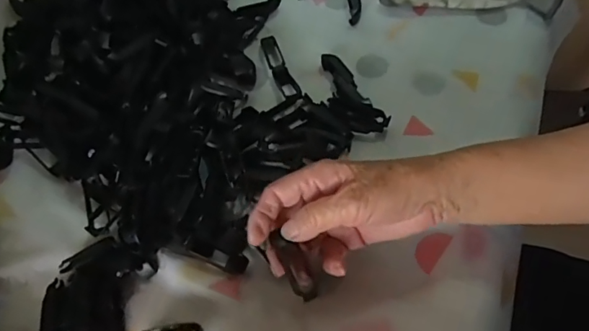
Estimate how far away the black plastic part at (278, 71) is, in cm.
50.1
